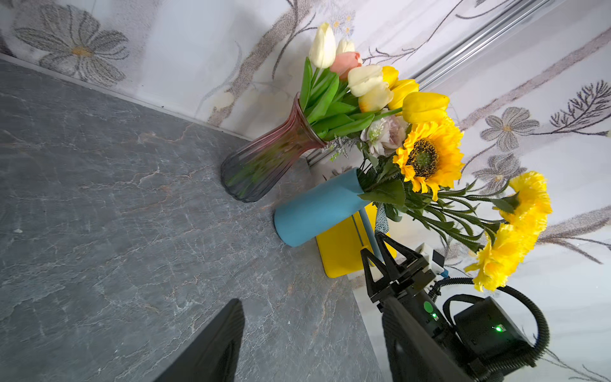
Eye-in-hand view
If the vase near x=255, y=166 were nudged slightly to the right from the camera's view, would the vase and the sunflower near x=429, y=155 end up further apart or closer together?
=> Closer together
Which would survive longer if the image were gradually cropped from the right: the vase or the sunflower?
=> The vase
